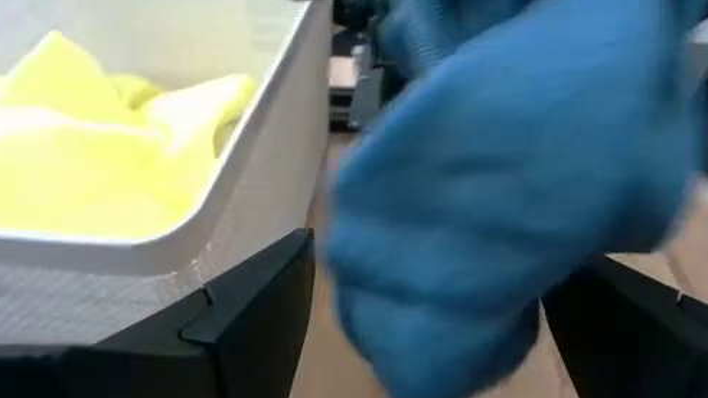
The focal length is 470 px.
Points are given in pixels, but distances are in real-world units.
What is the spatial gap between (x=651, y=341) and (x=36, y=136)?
15.15 inches

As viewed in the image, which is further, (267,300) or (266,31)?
(266,31)

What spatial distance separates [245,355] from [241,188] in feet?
0.618

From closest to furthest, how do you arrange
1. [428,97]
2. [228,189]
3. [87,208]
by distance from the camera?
[428,97] < [228,189] < [87,208]

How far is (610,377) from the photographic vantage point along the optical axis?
7.6 centimetres

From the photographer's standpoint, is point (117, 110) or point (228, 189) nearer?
point (228, 189)

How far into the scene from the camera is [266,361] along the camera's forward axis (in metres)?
0.076

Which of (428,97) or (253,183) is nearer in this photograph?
(428,97)

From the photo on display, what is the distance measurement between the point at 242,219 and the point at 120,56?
0.377m

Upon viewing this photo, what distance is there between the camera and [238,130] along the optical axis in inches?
9.18

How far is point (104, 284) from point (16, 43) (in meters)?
0.361

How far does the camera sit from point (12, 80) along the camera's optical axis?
368mm

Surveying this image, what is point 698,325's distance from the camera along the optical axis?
6.1cm

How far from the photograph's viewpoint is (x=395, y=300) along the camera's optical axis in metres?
0.068

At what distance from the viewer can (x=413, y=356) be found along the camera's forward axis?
0.068 meters

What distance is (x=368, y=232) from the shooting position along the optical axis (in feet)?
0.218

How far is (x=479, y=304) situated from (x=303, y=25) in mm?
316

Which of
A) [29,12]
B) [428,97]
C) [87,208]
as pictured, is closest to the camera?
[428,97]

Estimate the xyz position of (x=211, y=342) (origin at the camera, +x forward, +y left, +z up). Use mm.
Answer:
(61, 18, -18)

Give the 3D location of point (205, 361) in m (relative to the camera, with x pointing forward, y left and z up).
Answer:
(0.057, 0.018, -0.019)

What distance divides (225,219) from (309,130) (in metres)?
0.200

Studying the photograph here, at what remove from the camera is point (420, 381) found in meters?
0.068

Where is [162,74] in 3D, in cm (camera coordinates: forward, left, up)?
(54.6, 22.0, 14.4)
